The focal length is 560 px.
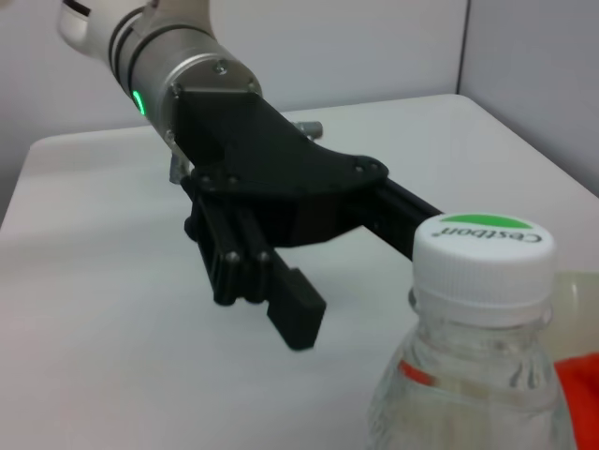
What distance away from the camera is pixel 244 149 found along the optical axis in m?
0.23

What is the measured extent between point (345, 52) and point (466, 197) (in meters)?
0.30

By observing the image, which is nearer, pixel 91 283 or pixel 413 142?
pixel 91 283

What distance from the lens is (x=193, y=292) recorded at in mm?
474

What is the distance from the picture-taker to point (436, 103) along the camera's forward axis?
80.4 cm

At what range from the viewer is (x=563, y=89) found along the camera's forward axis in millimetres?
642

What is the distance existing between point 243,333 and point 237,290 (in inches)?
9.82

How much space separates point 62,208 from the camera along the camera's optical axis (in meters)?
0.58

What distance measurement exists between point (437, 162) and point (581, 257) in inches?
8.01

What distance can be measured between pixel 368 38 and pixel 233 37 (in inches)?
7.26

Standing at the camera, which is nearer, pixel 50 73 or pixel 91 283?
pixel 91 283

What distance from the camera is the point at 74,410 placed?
378 millimetres

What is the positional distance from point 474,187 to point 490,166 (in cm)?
5.5

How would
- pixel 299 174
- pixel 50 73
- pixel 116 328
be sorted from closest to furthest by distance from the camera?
1. pixel 299 174
2. pixel 116 328
3. pixel 50 73

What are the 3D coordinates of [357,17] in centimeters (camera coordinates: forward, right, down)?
(75.2, 6.8, -27.5)

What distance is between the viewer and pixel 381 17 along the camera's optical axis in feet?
2.50

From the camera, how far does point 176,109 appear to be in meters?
0.27

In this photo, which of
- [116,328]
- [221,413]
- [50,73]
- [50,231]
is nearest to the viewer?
[221,413]

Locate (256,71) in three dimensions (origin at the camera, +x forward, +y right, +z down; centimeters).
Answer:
(75.3, -6.5, -20.5)

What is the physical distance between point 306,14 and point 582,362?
1.831 feet

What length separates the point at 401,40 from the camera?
0.79 m

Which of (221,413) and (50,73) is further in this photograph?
(50,73)

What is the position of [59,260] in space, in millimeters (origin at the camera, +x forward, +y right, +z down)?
(514, -221, 30)
